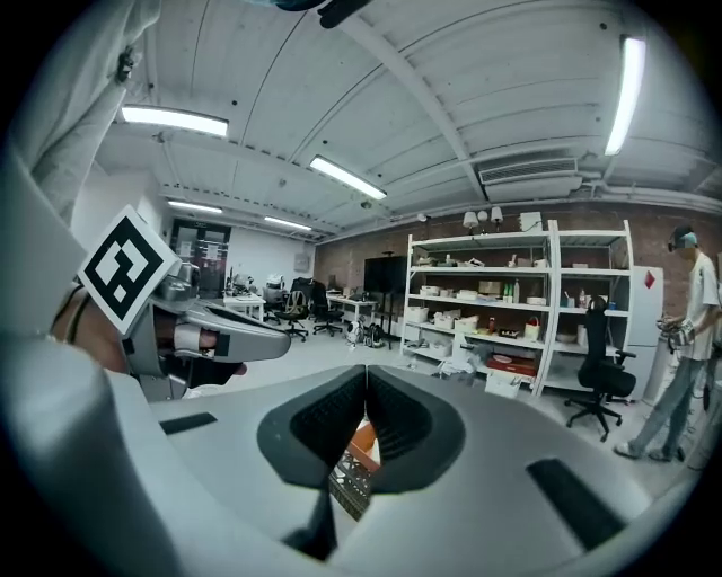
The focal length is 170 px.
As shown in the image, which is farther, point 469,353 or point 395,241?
point 395,241

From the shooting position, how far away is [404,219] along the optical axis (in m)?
3.140

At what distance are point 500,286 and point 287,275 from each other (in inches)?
206.25

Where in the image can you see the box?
[364,434]

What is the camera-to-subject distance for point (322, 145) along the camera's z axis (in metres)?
1.664

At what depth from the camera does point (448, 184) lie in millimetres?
2179

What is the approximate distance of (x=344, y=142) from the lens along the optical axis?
1614 mm

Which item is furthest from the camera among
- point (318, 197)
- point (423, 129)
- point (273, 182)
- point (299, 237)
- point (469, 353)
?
point (299, 237)

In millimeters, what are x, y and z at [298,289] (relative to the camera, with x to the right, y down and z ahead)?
(-1352, 107, 3055)

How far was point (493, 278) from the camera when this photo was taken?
81.06 inches

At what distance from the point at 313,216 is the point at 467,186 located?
10.824 feet

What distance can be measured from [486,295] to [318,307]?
2.880 meters

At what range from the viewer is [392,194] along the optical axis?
2.693m

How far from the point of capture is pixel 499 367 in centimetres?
155.2

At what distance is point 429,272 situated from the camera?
2.431m

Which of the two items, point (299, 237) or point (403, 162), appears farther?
point (299, 237)

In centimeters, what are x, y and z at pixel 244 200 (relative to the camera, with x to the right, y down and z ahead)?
(-265.2, -175.9, 288.5)

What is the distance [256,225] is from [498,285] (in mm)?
5441
